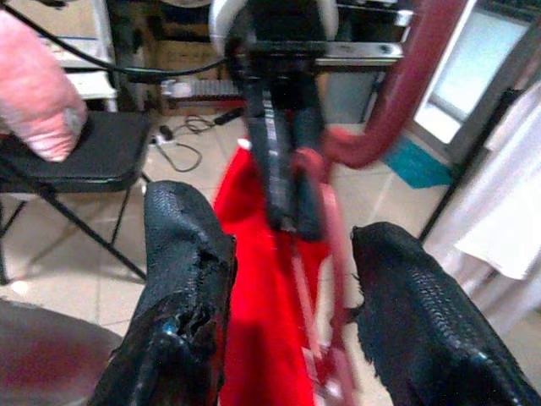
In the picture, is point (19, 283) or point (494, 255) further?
point (19, 283)

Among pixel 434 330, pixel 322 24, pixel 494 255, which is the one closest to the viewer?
pixel 434 330

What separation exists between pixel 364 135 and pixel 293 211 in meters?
0.05

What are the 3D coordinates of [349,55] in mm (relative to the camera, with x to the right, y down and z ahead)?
(36, -63, 150)

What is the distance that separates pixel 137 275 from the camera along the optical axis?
1.07 m

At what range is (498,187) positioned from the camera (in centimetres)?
69.6

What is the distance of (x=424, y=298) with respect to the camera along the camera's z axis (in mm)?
66

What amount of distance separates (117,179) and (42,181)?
0.17 meters

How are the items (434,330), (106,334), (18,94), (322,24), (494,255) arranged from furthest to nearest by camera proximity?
(18,94), (494,255), (106,334), (322,24), (434,330)

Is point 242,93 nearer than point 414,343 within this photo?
No

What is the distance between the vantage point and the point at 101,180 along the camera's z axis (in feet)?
2.85

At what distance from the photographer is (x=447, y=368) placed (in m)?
0.06

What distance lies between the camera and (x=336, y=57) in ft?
0.49

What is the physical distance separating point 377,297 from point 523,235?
1.982 ft

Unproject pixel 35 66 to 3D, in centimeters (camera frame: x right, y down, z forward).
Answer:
(-57.1, -32.5, 83.2)

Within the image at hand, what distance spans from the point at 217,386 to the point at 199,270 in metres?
0.02

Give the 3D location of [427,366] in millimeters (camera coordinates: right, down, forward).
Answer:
(29, 30, 61)

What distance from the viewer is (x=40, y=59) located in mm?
845

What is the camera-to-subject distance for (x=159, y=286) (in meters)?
0.07

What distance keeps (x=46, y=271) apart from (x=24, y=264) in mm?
75

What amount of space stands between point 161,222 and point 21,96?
3.157 feet

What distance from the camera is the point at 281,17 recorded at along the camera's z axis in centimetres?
13.6

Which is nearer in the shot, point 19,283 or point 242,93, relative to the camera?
point 242,93
